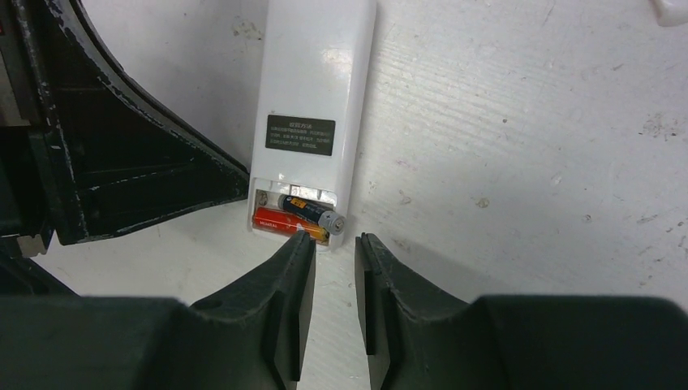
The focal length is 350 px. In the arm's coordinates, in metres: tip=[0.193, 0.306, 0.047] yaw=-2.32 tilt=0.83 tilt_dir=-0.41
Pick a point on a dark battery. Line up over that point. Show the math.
Dark battery: pixel (302, 207)
Spot straight below the gripper: (361, 221)
Error right in the picture: about -0.026 m
Error up in the picture: about 0.009 m
Picture right, in the arm's axes = (cos(yaw), sin(yaw)) = (cos(-2.32), sin(-2.32)) = (-0.681, -0.732)
Picture up, in the arm's axes = (-sin(yaw), cos(yaw)) = (0.732, -0.681)
Move = error right * picture right + error up * picture up = -0.026 * (-0.681, -0.732) + 0.009 * (0.732, -0.681) = (0.024, 0.013) m
New position = tip + move = (0.193, 0.306) + (0.024, 0.013) = (0.217, 0.319) m
Length of the move = sqrt(0.024^2 + 0.013^2) = 0.027 m
Lined up to begin with (within 0.02 m)? 0.027 >= 0.02, so no
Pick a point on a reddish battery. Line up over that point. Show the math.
Reddish battery: pixel (278, 221)
Spot straight below the gripper: (361, 221)
Error right in the picture: about -0.041 m
Error up in the picture: about 0.000 m
Picture right, in the arm's axes = (cos(yaw), sin(yaw)) = (cos(-2.32), sin(-2.32)) = (-0.681, -0.732)
Picture up, in the arm's axes = (-sin(yaw), cos(yaw)) = (0.732, -0.681)
Move = error right * picture right + error up * picture up = -0.041 * (-0.681, -0.732) + 0.000 * (0.732, -0.681) = (0.028, 0.030) m
New position = tip + move = (0.193, 0.306) + (0.028, 0.030) = (0.221, 0.336) m
Length of the move = sqrt(0.028^2 + 0.030^2) = 0.041 m
Lined up to begin with (within 0.02 m)? 0.041 >= 0.02, so no
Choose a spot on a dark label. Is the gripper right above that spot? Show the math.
Dark label: pixel (297, 134)
Spot straight below the gripper: (361, 221)
Error right in the picture: about -0.028 m
Error up in the picture: about 0.045 m
Picture right, in the arm's axes = (cos(yaw), sin(yaw)) = (cos(-2.32), sin(-2.32)) = (-0.681, -0.732)
Picture up, in the arm's axes = (-sin(yaw), cos(yaw)) = (0.732, -0.681)
Move = error right * picture right + error up * picture up = -0.028 * (-0.681, -0.732) + 0.045 * (0.732, -0.681) = (0.052, -0.010) m
New position = tip + move = (0.193, 0.306) + (0.052, -0.010) = (0.245, 0.296) m
Length of the move = sqrt(0.052^2 + (-0.010)^2) = 0.053 m
Lined up (within 0.02 m)? 0.053 >= 0.02, so no
